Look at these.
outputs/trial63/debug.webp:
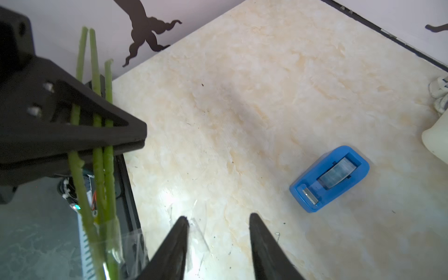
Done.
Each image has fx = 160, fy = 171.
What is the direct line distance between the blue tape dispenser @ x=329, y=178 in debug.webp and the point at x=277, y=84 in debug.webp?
23.5 centimetres

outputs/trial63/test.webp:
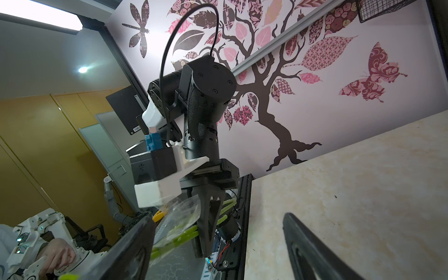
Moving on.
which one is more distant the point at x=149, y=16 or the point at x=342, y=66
the point at x=149, y=16

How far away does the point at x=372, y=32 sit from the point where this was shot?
52.1 centimetres

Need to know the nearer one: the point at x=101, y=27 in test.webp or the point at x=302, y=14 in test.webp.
the point at x=302, y=14 in test.webp

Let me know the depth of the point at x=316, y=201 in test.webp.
45.6 centimetres

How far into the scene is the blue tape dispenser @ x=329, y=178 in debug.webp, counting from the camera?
25.0 centimetres

